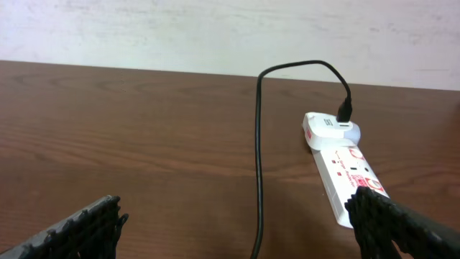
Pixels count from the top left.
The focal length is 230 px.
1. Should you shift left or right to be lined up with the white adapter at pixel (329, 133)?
Right
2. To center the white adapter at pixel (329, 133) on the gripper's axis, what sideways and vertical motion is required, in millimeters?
135 millimeters to the right, then 64 millimeters down
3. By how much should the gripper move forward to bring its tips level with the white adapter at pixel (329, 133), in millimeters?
About 210 millimeters
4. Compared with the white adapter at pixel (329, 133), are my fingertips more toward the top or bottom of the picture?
Bottom
